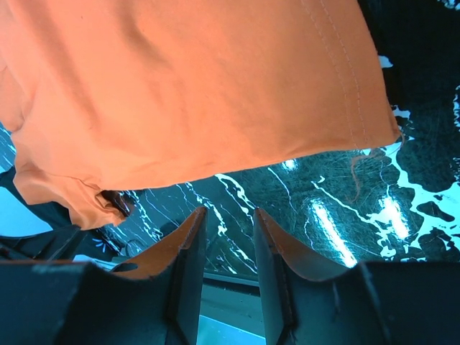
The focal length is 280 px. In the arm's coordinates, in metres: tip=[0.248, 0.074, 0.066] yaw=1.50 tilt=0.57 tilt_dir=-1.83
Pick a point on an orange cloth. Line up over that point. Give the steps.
Orange cloth: at (126, 93)
Where the gripper would land: (273, 157)
Gap right in the image ≈ -0.116 m
Gap up in the image ≈ 0.017 m
Image right, in the arm's axes = (cos(yaw), sin(yaw)) = (cos(1.50), sin(1.50)) = (0.071, 0.997)
Image up, in the arm's axes = (-sin(yaw), cos(yaw)) = (-0.997, 0.071)
Move = gap right × image right + gap up × image up = -0.116 × (0.071, 0.997) + 0.017 × (-0.997, 0.071) = (-0.025, -0.114) m
Target = tip + move = (0.248, 0.074) + (-0.025, -0.114) = (0.223, -0.040) m
Length of the move = √((-0.025)² + (-0.114)²) = 0.117 m
Already lined up (within 0.02 m)? 0.117 ≥ 0.02, so no
